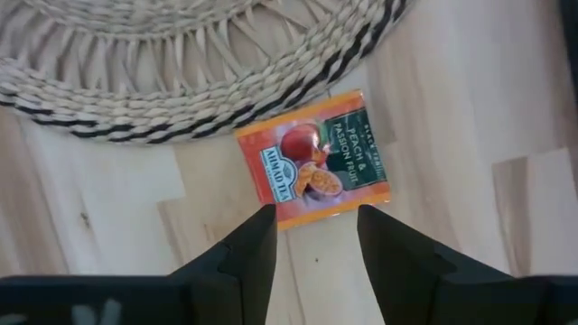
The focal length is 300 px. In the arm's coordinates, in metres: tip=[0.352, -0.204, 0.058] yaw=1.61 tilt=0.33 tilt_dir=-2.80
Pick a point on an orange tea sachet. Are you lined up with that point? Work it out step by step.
Orange tea sachet: pixel (310, 149)
Spot straight below the gripper: (318, 191)
Error right in the picture ≈ -0.005 m
Error up in the picture ≈ 0.024 m
Picture right, in the arm's axes = (cos(yaw), sin(yaw)) = (cos(1.61), sin(1.61)) = (-0.039, 0.999)
Picture up, in the arm's axes = (-sin(yaw), cos(yaw)) = (-0.999, -0.039)
Move = error right × picture right + error up × picture up = -0.005 × (-0.039, 0.999) + 0.024 × (-0.999, -0.039) = (-0.024, -0.006) m
New position = tip + move = (0.352, -0.204) + (-0.024, -0.006) = (0.328, -0.210) m
Length of the move = √((-0.024)² + (-0.006)²) = 0.025 m
Lined up (within 0.02 m)? 0.025 ≥ 0.02, so no
